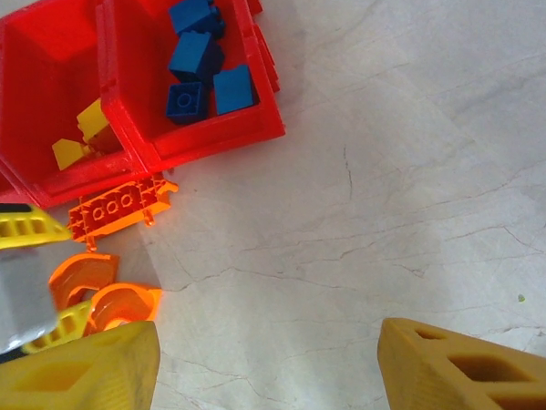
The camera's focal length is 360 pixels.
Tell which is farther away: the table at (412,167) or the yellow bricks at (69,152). yellow bricks
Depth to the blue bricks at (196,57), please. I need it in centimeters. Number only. 30.9
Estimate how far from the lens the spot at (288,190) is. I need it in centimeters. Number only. 29.8
